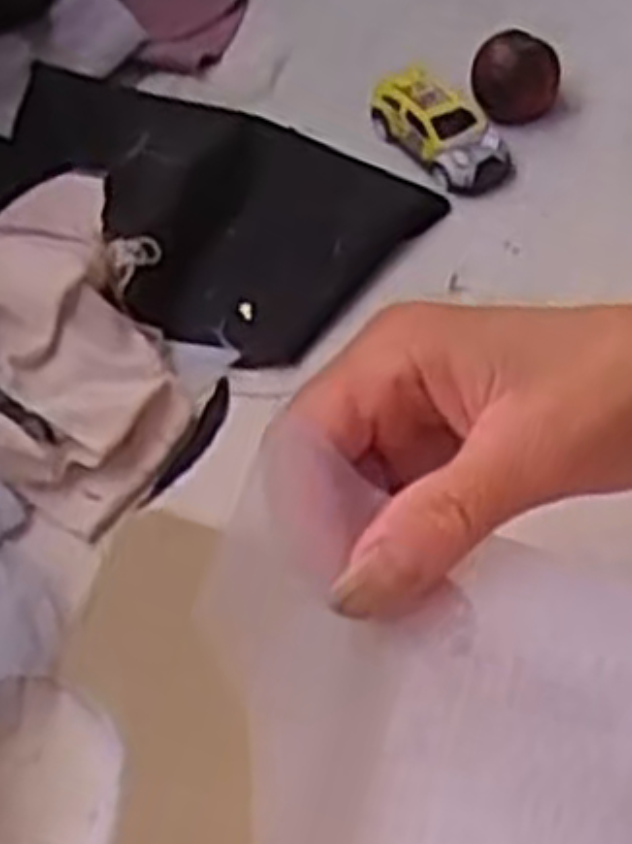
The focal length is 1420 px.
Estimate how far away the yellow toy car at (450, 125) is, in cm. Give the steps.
Edge pixels: (381, 80), (505, 185)
Real size ≈ 6.4 cm
Size in the image = sqrt((505 - 381)^2 + (185 - 80)^2) = 162 px
Distance from the camera = focal length * real size / size in the image = 1420 * 6.4 / 162 = 56.1 cm
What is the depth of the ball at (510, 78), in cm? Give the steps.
Edge pixels: (516, 28), (515, 128)
Real size ≈ 4.0 cm
Size in the image = sqrt((516 - 515)^2 + (128 - 28)^2) = 100 px
Distance from the camera = focal length * real size / size in the image = 1420 * 4.0 / 100 = 56.8 cm
